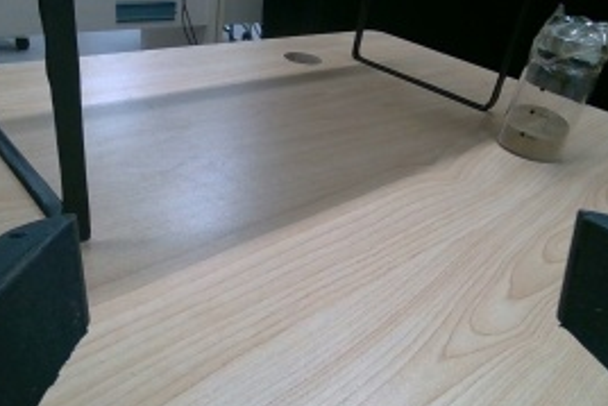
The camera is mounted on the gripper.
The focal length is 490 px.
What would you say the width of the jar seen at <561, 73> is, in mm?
Roughly 65 mm

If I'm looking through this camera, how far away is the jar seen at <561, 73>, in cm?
Roughly 47.2 cm

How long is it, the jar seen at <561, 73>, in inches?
Roughly 5.5 in

